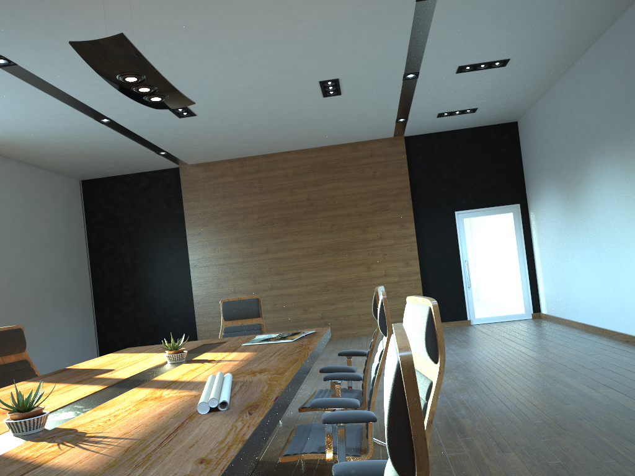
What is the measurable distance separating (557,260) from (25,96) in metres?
8.02

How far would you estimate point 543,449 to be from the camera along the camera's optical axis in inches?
135

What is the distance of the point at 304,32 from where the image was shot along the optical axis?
220 inches

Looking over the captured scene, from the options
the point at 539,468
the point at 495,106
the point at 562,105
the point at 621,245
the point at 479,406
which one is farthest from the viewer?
the point at 495,106

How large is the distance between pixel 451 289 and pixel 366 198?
2.37 meters

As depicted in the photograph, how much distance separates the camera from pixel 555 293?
9.32 m

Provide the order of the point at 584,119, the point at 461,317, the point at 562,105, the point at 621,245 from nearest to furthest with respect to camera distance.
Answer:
1. the point at 621,245
2. the point at 584,119
3. the point at 562,105
4. the point at 461,317

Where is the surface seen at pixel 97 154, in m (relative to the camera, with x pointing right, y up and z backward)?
(-3.74, 1.85, -9.34)

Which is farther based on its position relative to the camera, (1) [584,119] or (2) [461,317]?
(2) [461,317]

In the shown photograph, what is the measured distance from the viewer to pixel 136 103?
7071 mm

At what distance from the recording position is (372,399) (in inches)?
98.2

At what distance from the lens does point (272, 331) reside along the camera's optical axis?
34.9 ft

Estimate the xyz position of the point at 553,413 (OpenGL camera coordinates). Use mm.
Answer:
(1787, -1139, -4159)

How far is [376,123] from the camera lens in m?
9.37

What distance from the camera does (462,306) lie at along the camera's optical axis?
10.4 meters

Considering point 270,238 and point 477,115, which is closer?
point 477,115

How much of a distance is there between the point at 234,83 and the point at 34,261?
16.7 ft

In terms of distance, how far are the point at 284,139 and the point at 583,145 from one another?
4.80m

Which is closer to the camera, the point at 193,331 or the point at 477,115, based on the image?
the point at 477,115

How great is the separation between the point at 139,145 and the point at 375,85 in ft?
13.4

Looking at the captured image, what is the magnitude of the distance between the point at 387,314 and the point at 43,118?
652cm

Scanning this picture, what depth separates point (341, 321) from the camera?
34.5 feet

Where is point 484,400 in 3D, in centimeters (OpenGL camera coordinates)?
(146, -119, -478)
